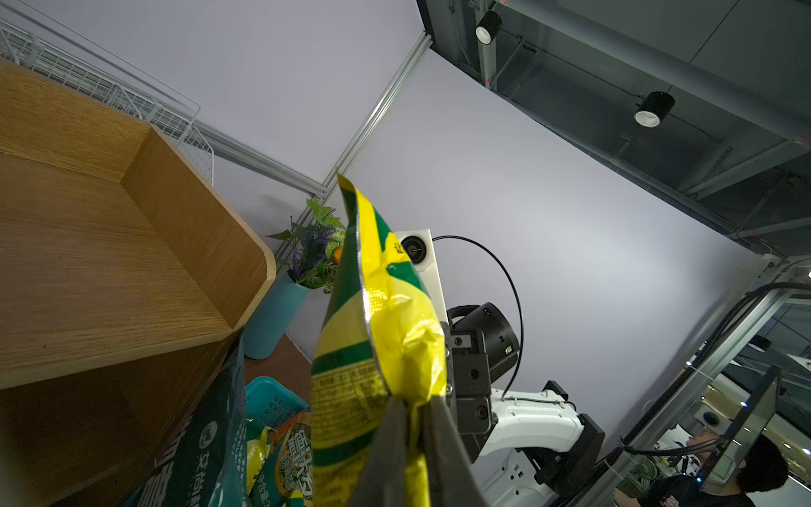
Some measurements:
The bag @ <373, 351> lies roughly 30 mm from the fingertips.
